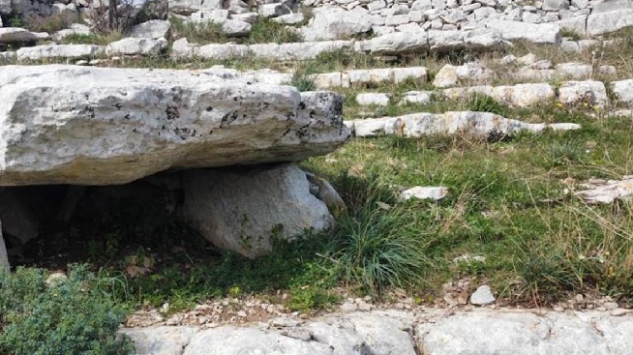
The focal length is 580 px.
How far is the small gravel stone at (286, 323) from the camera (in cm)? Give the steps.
Edges: (271, 322), (301, 322)
Real size ≈ 19.3 cm
Size in pixels = 301 - 271 = 30 px
Depth = focal length · real size / size in pixels = 580 · 19.3 / 30 = 373.1 cm
